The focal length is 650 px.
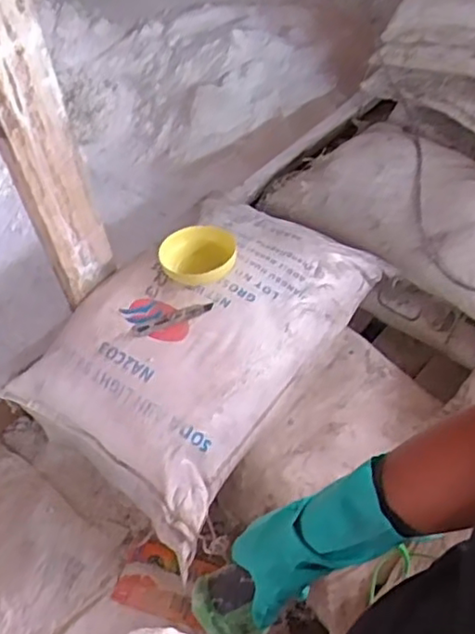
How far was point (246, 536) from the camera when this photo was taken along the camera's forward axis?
70.0 cm

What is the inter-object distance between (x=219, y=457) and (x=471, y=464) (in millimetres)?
689

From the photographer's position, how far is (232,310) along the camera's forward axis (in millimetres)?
1230

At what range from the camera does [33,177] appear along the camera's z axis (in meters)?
1.091

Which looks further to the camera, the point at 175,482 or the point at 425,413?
the point at 425,413

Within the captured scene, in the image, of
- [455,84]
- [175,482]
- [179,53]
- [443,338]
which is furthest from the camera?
[179,53]

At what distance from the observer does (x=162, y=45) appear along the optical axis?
2.345 meters

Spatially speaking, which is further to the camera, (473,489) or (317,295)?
(317,295)

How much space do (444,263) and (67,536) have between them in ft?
3.539

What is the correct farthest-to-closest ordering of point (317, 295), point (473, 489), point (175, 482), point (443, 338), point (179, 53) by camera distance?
point (179, 53) → point (443, 338) → point (317, 295) → point (175, 482) → point (473, 489)

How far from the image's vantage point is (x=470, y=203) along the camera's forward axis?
1.530m

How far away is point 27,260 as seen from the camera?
1.923m

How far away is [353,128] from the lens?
195.9 cm

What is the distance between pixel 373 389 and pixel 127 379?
20.62 inches

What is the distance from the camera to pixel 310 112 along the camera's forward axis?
2.257 m

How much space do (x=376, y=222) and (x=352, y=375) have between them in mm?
415

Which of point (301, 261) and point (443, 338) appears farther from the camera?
point (443, 338)

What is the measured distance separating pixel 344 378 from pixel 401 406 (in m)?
0.133

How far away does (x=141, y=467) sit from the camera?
3.862ft

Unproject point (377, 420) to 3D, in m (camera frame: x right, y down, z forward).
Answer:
(0.289, 0.215, 1.316)

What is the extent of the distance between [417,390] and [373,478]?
2.781 ft

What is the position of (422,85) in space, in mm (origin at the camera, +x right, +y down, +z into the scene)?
(520, -644, 1850)

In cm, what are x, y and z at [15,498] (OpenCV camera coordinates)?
(-53.9, 44.1, 158.1)
